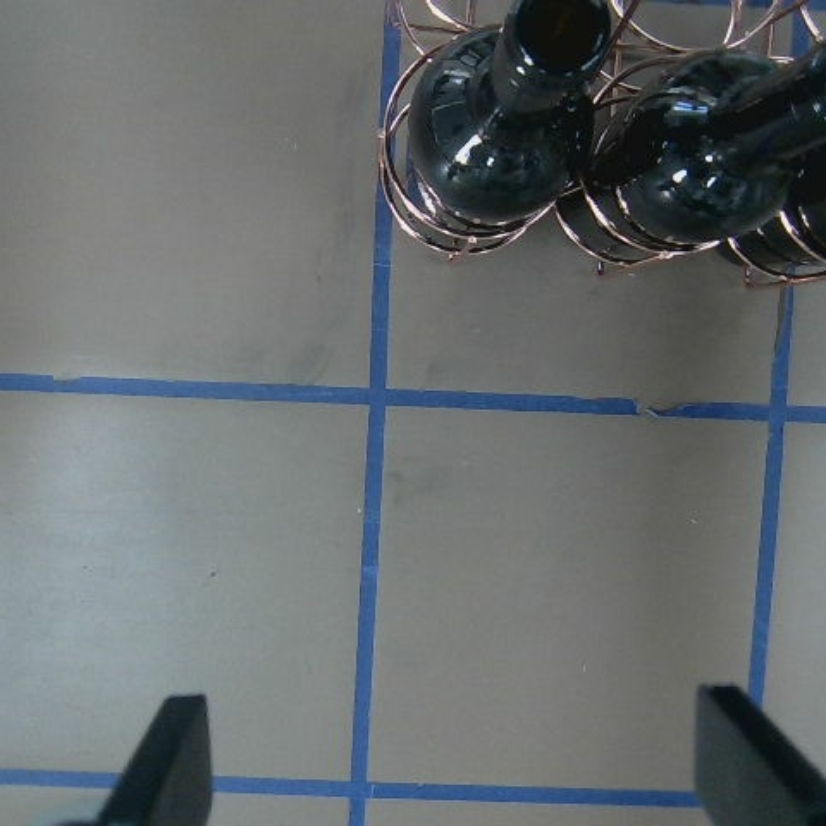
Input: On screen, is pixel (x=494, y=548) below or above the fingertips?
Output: above
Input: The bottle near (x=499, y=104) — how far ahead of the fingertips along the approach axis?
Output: 11.3 cm
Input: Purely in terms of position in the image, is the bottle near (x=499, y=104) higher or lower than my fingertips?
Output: higher
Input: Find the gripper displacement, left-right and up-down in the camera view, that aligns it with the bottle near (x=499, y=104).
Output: 2.4 cm right; 15.0 cm up
